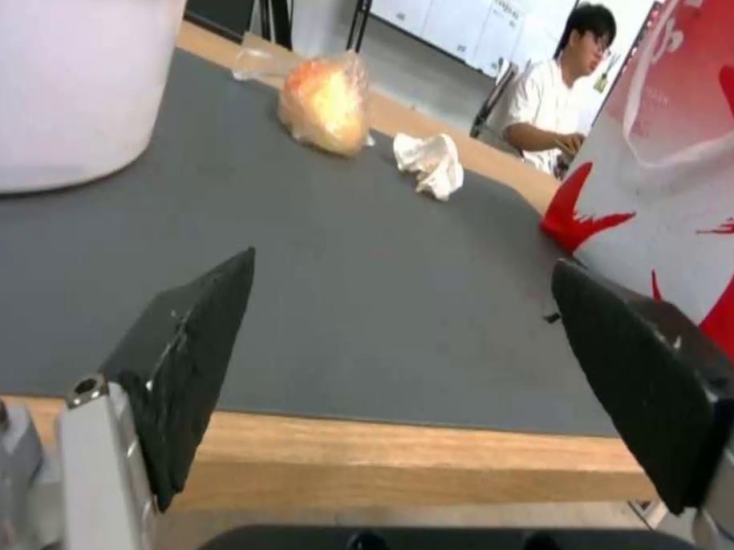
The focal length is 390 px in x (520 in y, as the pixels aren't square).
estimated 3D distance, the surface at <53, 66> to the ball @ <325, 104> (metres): 0.236
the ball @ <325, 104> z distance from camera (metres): 0.368
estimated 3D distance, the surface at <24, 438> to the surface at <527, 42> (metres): 3.480
